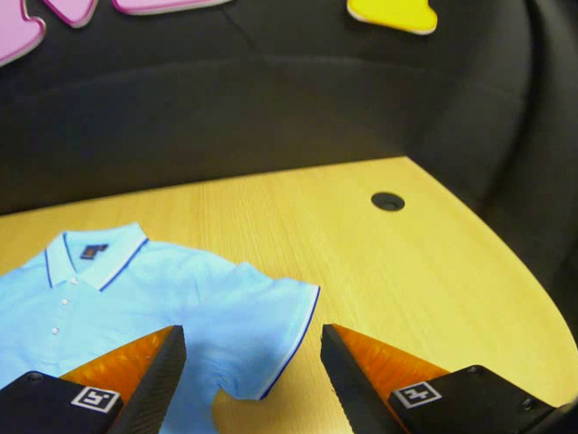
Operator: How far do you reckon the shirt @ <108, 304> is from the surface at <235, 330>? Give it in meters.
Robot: Roughly 0.152 meters.
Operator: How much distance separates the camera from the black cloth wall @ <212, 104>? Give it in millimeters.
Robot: Roughly 355 millimeters.
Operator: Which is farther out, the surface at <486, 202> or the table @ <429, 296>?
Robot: The surface at <486, 202>.
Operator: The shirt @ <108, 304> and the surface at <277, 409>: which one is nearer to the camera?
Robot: The surface at <277, 409>.
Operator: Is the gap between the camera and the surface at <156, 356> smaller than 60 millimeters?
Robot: No.
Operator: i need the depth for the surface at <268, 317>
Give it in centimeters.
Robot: Roughly 25.4 centimeters.
